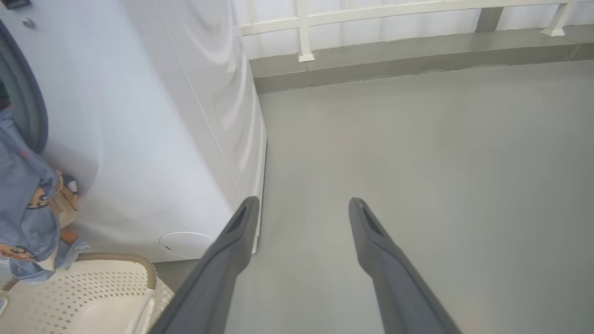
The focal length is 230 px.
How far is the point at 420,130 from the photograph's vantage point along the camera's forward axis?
0.720 m

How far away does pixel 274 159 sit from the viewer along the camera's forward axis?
0.710m

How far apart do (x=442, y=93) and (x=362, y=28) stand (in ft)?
1.745

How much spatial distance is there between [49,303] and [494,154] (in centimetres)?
107.7

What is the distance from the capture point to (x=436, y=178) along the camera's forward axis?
57.7 cm

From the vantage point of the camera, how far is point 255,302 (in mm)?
428

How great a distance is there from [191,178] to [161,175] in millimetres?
37

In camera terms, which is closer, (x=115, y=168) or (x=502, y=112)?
(x=115, y=168)

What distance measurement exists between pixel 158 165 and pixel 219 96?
0.144 m

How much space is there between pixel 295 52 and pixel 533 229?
1129mm

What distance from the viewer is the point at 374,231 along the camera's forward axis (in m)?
0.089

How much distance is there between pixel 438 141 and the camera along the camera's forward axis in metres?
0.672

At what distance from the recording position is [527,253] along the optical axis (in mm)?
422

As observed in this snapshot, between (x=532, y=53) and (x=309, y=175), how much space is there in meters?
1.155

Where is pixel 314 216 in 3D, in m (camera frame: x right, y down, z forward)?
(0.045, 0.074, 0.544)

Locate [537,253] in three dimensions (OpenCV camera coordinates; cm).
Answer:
(47.2, 13.2, 41.9)

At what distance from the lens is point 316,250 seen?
0.484 m

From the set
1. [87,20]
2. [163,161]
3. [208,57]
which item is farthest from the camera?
[208,57]

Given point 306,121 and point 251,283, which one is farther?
point 306,121

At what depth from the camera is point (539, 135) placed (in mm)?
639

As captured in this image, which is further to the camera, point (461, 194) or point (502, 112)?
point (502, 112)

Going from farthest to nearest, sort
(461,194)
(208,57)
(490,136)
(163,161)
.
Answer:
(490,136) → (461,194) → (208,57) → (163,161)

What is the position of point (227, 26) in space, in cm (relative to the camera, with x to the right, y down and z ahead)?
(-13.3, -31.2, 43.8)
